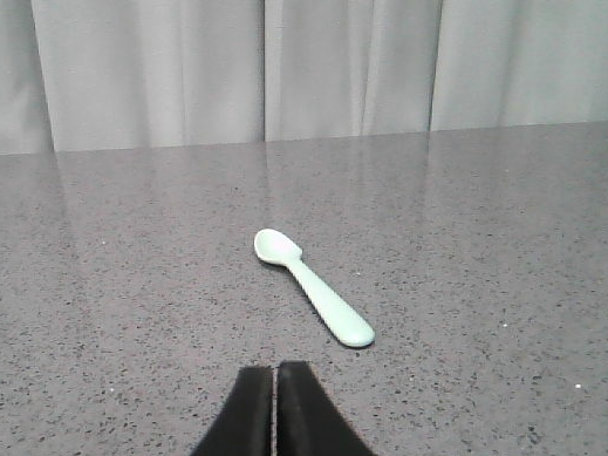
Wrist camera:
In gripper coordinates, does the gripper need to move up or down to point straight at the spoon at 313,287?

Down.

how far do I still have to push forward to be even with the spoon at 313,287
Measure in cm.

23.9 centimeters.

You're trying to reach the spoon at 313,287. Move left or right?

Right.

